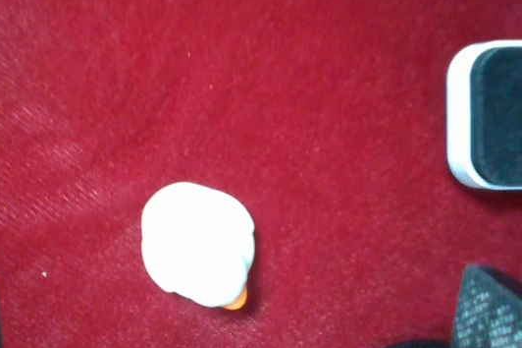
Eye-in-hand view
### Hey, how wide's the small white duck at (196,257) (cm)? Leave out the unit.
4.6

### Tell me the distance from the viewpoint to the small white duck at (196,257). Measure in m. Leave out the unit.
0.222

